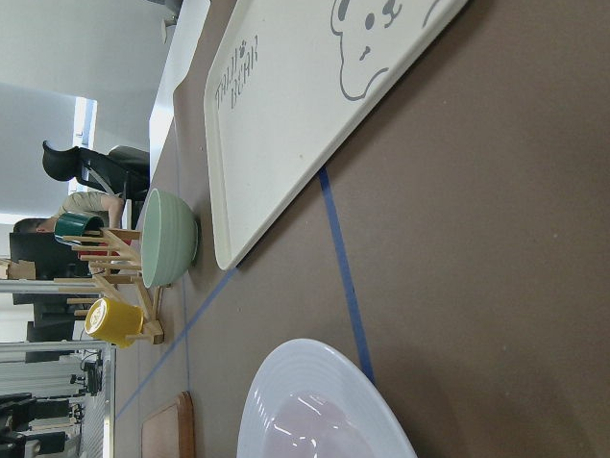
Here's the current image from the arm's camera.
Not the pixel distance, the real one: how far is the cream tray at column 295, row 124 from the point at column 274, row 130?
approximately 4.1cm
Locate a brown counter and estimate the distance from the camera (centimeters).
column 477, row 288, 19.3cm
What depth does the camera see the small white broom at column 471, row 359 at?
no small white broom visible
Is the separation between the round plate at column 284, row 403 and the camera under 10cm? Yes or no?
no
Please report the distance between the lens and the pale-green bowl at column 169, row 249.
approximately 55.2cm
Looking at this photo, what's the depth of the point at column 506, row 253?
approximately 18.2cm
